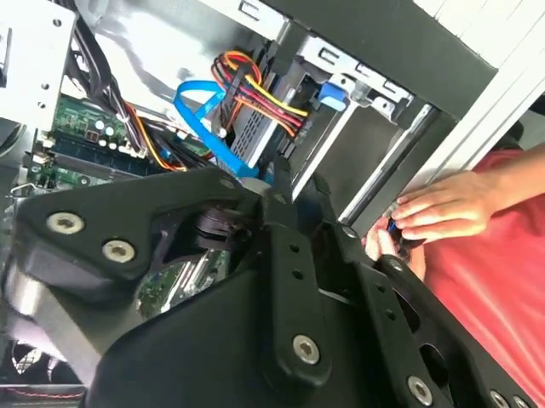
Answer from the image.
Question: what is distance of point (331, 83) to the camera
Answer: Somewhere near 201 millimeters.

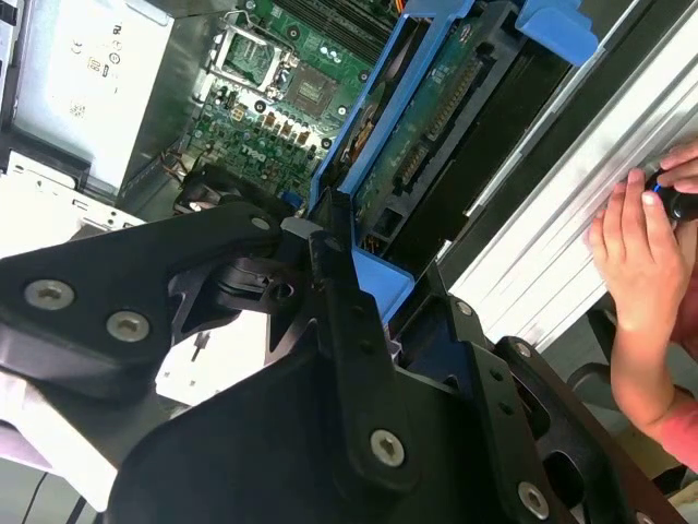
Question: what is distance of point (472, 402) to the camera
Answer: Somewhere near 86 millimeters.

